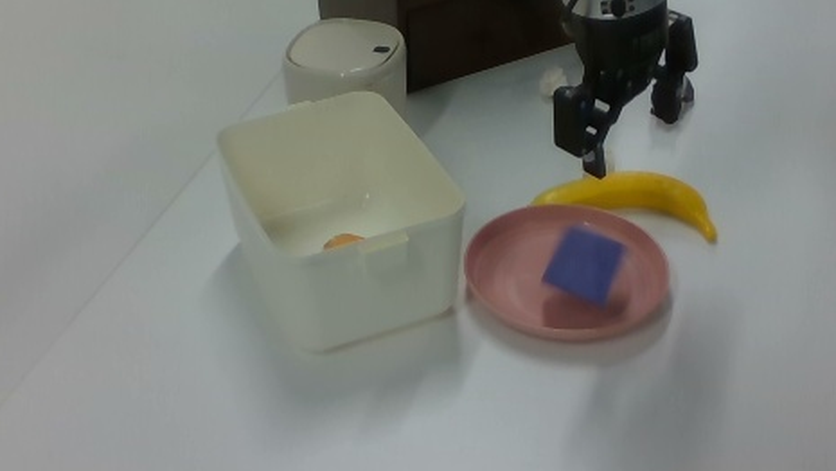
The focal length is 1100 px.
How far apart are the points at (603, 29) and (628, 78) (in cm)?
6.5
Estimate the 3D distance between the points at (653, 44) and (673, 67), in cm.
10.5
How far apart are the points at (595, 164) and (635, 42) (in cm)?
13.0
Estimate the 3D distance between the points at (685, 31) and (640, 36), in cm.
9.3
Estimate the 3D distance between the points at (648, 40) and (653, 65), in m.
0.054
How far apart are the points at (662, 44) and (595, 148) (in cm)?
10.5
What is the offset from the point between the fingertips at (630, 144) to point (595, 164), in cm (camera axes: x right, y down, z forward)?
-3.7, 1.9, -3.1
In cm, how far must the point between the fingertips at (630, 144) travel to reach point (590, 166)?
5.9
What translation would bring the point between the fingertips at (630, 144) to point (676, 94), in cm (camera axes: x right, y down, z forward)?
4.0, -4.4, -0.5
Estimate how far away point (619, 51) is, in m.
0.864
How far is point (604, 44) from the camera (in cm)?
86.4
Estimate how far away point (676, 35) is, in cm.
93.3
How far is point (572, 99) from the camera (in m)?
0.888
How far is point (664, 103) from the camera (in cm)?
97.8
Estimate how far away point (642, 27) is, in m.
0.851
